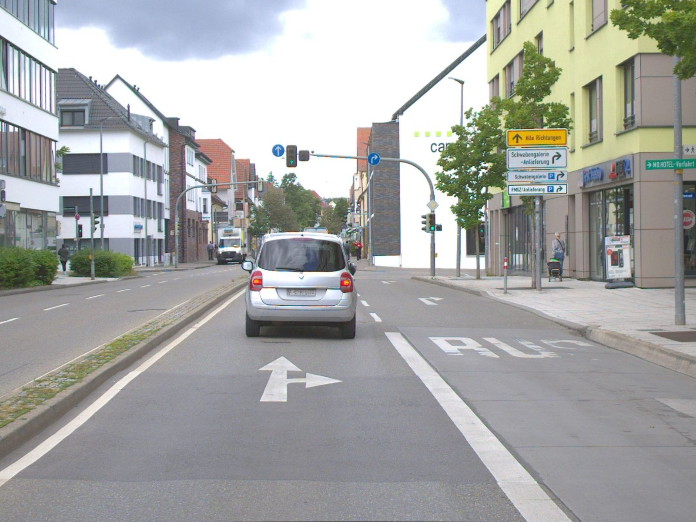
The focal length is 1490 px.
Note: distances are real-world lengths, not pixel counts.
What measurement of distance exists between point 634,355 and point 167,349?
244 inches

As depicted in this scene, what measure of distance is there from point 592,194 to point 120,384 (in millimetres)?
34690

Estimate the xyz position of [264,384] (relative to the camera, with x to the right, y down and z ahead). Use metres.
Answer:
(-0.86, 1.26, 15.24)

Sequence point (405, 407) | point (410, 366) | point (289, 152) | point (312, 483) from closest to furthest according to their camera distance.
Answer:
1. point (312, 483)
2. point (405, 407)
3. point (410, 366)
4. point (289, 152)

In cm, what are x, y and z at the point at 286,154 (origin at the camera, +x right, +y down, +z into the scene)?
(-282, -488, 6889)

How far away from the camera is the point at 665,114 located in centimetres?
3871

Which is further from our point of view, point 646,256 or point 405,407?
point 646,256

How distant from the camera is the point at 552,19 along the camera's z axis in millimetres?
56445

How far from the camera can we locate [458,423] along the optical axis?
12352mm

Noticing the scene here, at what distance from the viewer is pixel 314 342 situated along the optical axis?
21201 millimetres

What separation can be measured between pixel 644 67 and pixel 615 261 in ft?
22.0

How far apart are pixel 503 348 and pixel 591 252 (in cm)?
2815

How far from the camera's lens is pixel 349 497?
8872mm

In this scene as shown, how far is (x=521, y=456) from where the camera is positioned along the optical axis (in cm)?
1060

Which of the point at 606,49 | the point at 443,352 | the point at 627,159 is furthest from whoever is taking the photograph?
the point at 606,49

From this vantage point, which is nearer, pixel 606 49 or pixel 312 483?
pixel 312 483

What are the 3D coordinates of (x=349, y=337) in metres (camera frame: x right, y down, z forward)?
(0.03, 1.16, 22.79)

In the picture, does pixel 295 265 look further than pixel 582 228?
No

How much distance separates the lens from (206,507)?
8318 millimetres

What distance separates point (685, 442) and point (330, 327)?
1124 centimetres

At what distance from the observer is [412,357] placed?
1925 cm

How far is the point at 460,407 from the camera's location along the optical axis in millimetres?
13480

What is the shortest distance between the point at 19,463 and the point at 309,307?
11.4 m
